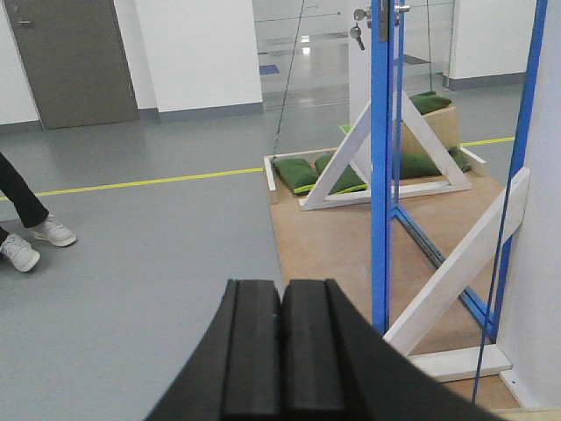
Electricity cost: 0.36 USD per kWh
Operator: Depth to point 521,285, please. Tell me briefly.
Robot: Estimated at 108cm.
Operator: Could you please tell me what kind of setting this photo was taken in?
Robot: It is an indoor space with a smooth grey floor and white walls.
Operator: So how far away from us is the point at pixel 379,175 in this picture? Tell me briefly.
Robot: Estimated at 107cm.
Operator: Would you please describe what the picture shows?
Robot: A dark gripper points into a room where a blue upright frame with white diagonal braces stands on a brown board, with green bags nearby and a person's legs at the left edge.
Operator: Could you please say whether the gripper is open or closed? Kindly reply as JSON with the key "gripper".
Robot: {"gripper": "closed"}
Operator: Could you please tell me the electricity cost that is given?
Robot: The electricity cost given is 0.36 USD per kWh.
